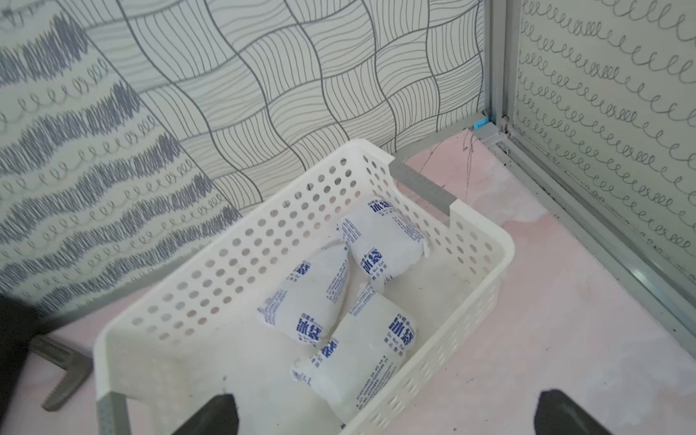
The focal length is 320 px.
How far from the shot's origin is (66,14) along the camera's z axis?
0.295 m

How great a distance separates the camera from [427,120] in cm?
45.2

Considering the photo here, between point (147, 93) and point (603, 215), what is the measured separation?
488mm

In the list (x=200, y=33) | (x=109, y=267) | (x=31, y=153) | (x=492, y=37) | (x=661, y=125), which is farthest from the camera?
(x=109, y=267)

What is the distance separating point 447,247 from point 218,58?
28.6 centimetres

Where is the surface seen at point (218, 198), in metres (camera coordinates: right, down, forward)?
(-0.165, -0.023, 0.441)

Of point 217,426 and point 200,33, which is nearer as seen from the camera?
point 217,426

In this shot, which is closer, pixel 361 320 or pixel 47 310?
pixel 361 320

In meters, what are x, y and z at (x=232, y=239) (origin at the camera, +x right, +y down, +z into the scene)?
(-0.111, 0.020, 0.330)

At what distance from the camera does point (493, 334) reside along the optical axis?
260mm

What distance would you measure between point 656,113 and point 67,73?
0.517 metres

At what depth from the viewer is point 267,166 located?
431 millimetres

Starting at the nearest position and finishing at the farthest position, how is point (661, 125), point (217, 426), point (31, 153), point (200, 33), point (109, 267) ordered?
point (217, 426), point (661, 125), point (200, 33), point (31, 153), point (109, 267)

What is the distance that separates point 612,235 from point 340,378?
0.294 m

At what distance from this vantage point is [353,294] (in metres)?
0.325

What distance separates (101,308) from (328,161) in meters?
0.355

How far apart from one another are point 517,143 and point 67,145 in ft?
1.679

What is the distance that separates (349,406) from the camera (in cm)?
23.8

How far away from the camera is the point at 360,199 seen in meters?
0.394

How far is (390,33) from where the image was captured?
1.209ft

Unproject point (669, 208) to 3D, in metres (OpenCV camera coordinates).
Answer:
(0.300, -0.008, 0.266)

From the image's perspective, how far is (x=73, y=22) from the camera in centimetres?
29.9

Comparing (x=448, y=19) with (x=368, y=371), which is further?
(x=448, y=19)
